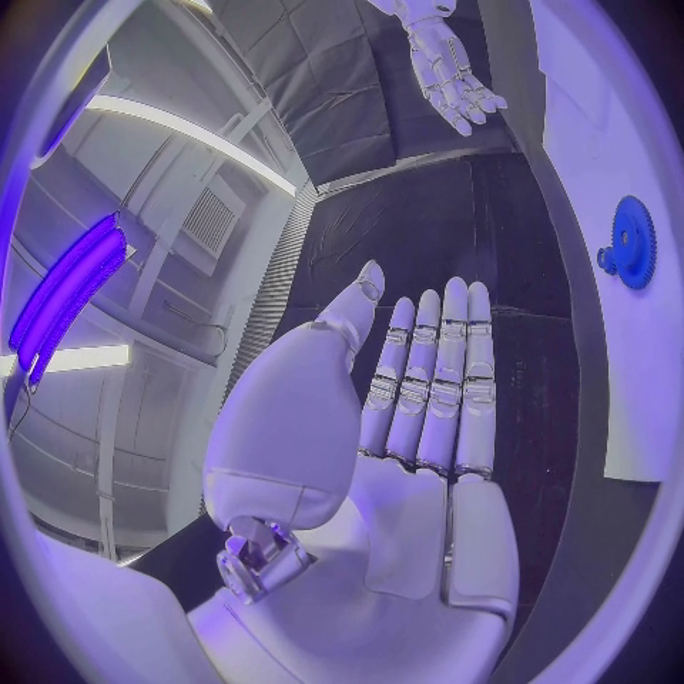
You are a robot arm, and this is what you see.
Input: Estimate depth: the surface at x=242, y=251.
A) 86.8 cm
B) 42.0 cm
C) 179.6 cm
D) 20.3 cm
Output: C)
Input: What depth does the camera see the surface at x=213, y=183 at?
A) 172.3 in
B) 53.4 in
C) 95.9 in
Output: B)
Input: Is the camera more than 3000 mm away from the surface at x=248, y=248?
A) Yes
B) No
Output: B)
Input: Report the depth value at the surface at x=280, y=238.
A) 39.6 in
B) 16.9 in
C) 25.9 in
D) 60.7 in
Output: D)
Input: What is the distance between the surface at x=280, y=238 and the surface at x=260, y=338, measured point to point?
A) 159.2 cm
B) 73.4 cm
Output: B)
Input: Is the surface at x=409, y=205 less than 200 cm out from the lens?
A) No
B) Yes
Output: B)
